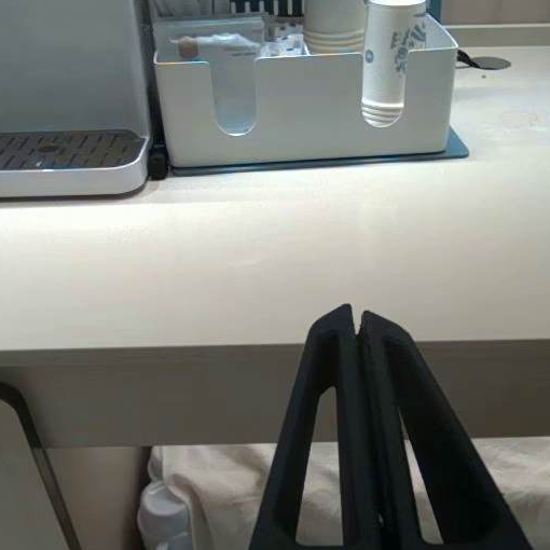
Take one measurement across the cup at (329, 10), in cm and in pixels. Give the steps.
Actual span ≈ 6.4 cm
Edge pixels: (304, 10), (367, 10)
Span in the image = 367 − 304 = 63 px
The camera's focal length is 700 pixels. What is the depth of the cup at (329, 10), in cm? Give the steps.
Depth = focal length × actual span ÷ span in the image = 700 × 6.4 ÷ 63 = 71.1 cm
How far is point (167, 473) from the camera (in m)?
0.795
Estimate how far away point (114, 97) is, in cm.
68.5
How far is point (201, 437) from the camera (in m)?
0.537
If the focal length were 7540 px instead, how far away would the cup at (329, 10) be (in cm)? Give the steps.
Depth = focal length × actual span ÷ span in the image = 7540 × 6.4 ÷ 63 = 766.0 cm
